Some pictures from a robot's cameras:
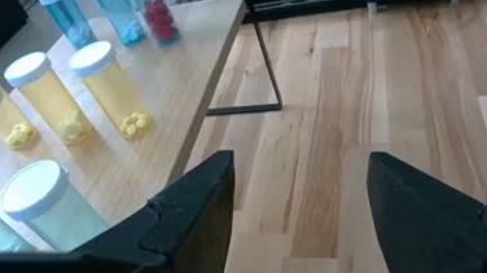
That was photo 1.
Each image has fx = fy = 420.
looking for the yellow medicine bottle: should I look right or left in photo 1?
left
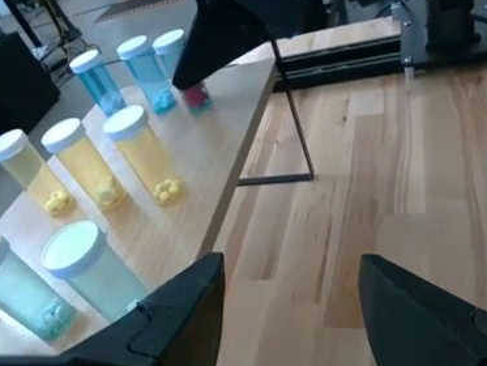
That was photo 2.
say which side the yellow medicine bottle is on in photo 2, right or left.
left
